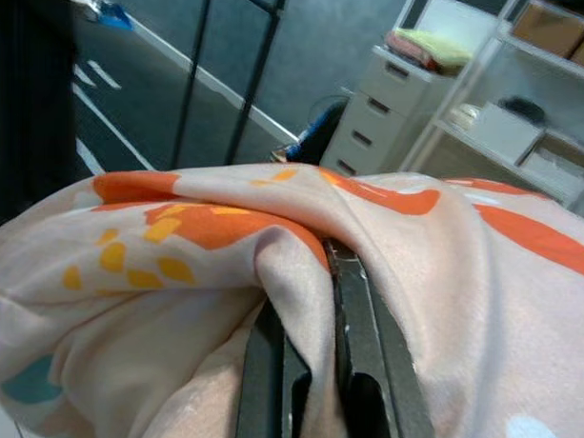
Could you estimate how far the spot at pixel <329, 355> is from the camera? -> 0.071 m.
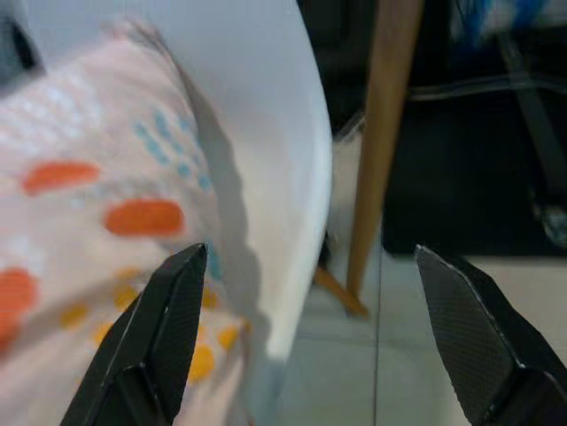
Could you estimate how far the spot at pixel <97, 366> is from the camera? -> 0.069 m.
